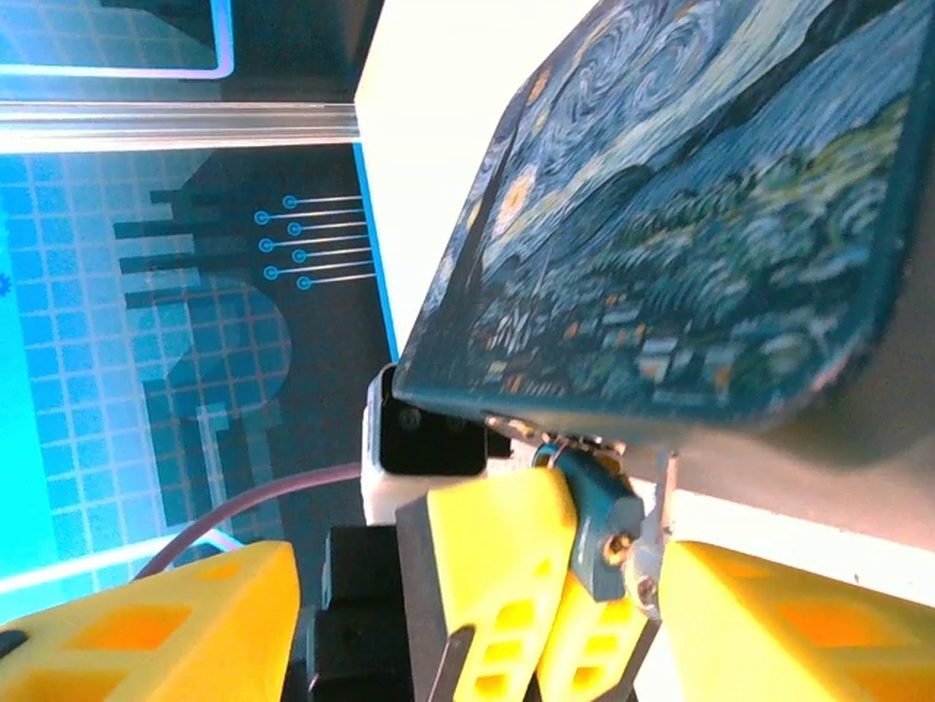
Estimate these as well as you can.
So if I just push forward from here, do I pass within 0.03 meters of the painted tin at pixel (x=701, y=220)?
No

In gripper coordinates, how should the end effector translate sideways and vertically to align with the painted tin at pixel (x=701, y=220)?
Right by 0.030 meters; up by 0.055 meters

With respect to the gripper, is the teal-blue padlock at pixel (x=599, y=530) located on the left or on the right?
Right

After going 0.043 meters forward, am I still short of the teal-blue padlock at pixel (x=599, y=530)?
No

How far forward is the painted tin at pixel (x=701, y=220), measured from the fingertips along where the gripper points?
0.009 meters

